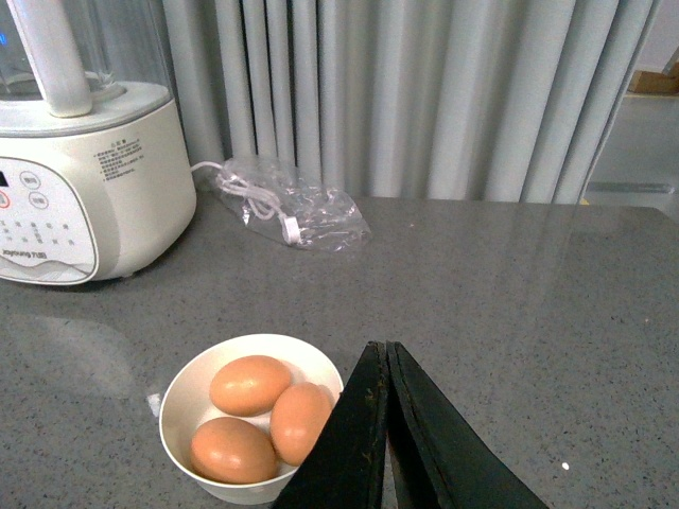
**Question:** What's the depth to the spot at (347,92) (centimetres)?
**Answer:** 58.1 centimetres

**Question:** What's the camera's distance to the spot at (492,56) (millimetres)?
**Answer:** 548 millimetres

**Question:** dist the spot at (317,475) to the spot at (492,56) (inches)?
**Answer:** 23.8 inches

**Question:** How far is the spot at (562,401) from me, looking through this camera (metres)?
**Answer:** 0.334 metres

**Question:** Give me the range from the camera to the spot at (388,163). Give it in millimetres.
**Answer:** 638 millimetres

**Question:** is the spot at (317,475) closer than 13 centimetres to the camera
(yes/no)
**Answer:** yes

